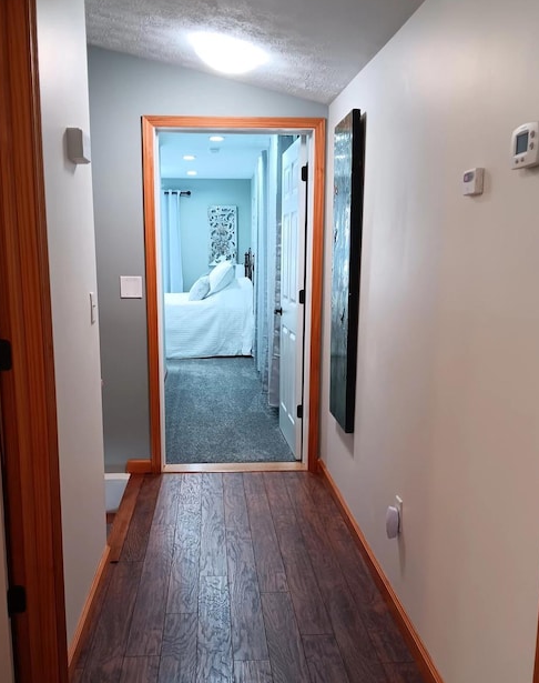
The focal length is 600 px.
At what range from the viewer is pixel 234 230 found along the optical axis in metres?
9.80

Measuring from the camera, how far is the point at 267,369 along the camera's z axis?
546 centimetres

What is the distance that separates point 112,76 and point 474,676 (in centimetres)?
326

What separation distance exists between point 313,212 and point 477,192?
201 centimetres

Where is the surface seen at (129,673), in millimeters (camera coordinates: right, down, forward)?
(-453, 1071, 1876)

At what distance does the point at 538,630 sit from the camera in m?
1.24

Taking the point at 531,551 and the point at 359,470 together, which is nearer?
the point at 531,551

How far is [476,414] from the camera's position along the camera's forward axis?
1585mm

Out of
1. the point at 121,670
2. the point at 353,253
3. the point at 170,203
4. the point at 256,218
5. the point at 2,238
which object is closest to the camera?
the point at 2,238

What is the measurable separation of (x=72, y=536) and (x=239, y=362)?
5240mm

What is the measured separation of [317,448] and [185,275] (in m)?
6.70

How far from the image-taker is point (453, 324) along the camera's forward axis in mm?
1747

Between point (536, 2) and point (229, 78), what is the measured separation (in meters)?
2.33

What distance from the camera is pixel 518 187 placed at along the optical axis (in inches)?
55.0

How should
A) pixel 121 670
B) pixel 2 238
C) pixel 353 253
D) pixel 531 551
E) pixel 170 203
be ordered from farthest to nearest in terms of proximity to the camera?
1. pixel 170 203
2. pixel 353 253
3. pixel 121 670
4. pixel 2 238
5. pixel 531 551

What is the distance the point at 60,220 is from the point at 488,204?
1.25m

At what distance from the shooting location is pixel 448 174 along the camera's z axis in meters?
1.80

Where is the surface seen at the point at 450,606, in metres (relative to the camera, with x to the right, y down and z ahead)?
(0.53, 0.77, 1.73)

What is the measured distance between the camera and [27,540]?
5.52ft

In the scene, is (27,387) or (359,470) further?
(359,470)

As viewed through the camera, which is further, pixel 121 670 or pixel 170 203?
pixel 170 203

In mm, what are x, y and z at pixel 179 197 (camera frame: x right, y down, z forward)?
(-1459, -2313, 9710)

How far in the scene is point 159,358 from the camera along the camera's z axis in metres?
3.59
